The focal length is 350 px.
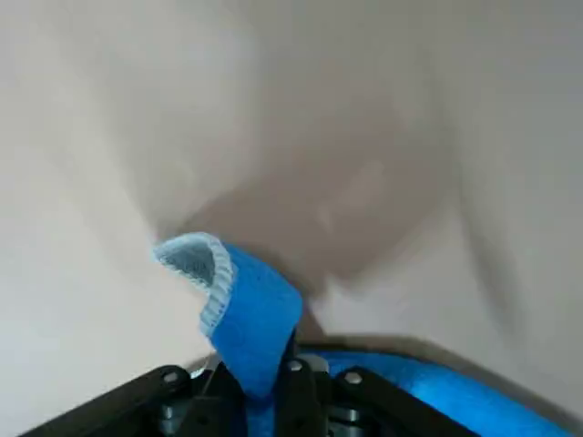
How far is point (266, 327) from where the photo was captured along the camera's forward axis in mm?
110

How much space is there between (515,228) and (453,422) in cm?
8.5

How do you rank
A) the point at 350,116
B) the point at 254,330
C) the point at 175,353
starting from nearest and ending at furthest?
the point at 254,330, the point at 350,116, the point at 175,353

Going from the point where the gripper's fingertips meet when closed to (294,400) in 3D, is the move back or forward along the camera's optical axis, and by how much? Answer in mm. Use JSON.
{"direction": "back", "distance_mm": 71}

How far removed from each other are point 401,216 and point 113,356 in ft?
0.526

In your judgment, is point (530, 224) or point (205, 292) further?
point (205, 292)

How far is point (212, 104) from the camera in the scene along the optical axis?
0.431ft

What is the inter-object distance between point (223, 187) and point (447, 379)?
12.6cm

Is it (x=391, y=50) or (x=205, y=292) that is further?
(x=205, y=292)

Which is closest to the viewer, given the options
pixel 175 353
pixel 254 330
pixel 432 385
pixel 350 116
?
pixel 254 330

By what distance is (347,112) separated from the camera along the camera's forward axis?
127 mm

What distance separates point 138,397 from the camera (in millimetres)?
94

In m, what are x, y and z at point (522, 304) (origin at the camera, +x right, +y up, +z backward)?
(0.097, -0.034, -0.148)

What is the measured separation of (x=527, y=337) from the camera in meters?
0.154

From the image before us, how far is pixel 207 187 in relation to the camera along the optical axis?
0.143 metres

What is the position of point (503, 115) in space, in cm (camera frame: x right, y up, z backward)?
(7.3, 3.8, -12.2)

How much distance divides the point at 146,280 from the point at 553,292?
0.579 ft

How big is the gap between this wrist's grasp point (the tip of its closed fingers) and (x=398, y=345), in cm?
5.7

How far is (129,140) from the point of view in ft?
0.458

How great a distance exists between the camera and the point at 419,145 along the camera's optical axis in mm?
129

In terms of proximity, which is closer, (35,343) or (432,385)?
(432,385)

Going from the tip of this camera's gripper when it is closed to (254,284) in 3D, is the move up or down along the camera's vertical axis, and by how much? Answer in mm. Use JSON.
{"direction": "up", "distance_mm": 31}

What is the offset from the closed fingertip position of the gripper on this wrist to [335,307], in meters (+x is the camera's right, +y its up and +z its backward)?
(0.027, 0.013, -0.002)

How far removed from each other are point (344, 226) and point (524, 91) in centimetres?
7.8

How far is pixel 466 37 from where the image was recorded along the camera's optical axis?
4.53 inches

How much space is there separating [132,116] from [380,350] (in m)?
0.146

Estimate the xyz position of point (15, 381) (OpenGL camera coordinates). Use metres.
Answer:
(-0.156, -0.089, -0.197)
